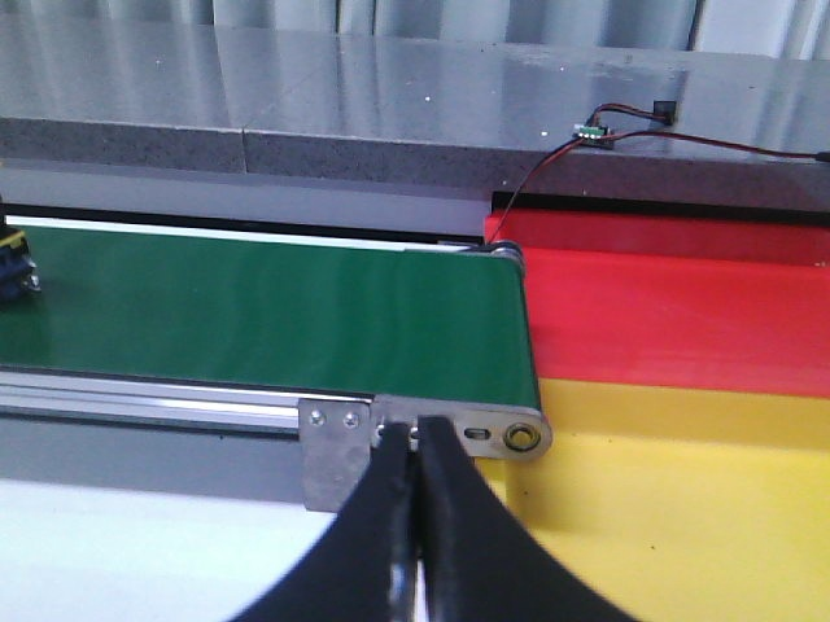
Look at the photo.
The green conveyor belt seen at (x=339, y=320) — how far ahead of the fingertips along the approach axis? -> Roughly 22.0 centimetres.
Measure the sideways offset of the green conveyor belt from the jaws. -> Left by 4.3 centimetres.
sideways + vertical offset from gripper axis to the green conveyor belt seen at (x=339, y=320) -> Left by 4.3 centimetres; down by 6.3 centimetres.
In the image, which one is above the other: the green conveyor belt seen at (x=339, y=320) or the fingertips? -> The green conveyor belt seen at (x=339, y=320).
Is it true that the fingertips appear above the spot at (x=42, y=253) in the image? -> No.
